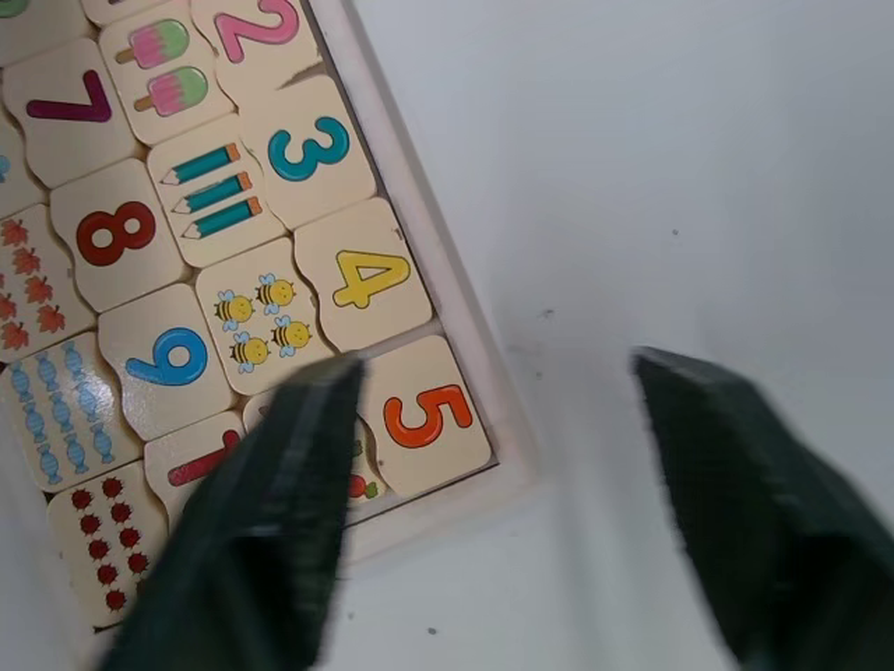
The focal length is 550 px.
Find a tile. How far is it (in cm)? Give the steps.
Location: (157, 343)
Opposite edges: (139, 299), (186, 425)
Size in pixels = sqrt((186 - 139)^2 + (425 - 299)^2) = 134 px
True size ≈ 3.6 cm
Depth = focal length * true size / size in pixels = 550 * 3.6 / 134 = 14.8 cm
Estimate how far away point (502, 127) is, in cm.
14.7
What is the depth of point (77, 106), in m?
0.15
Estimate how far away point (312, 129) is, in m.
0.15
